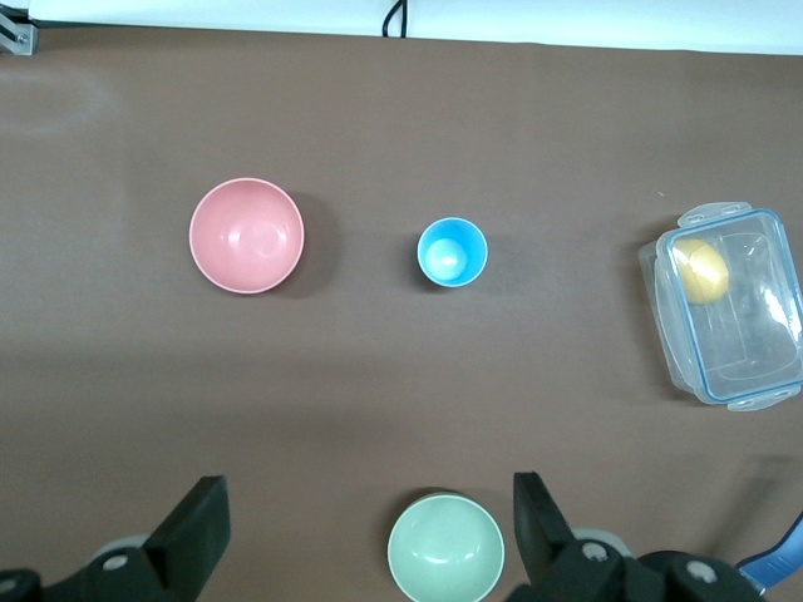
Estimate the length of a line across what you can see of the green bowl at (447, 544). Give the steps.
Actual span: about 13.8 cm
Edges: (388, 547), (503, 547)
Span in the image = 503 - 388 = 115 px
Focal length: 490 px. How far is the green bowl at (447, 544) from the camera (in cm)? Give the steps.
Depth = focal length * actual span / span in the image = 490 * 13.8 / 115 = 58.8 cm
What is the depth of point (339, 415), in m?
0.614
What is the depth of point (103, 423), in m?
0.617
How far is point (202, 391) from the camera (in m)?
0.616
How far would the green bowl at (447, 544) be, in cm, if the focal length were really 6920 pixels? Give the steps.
Depth = focal length * actual span / span in the image = 6920 * 13.8 / 115 = 830.4 cm
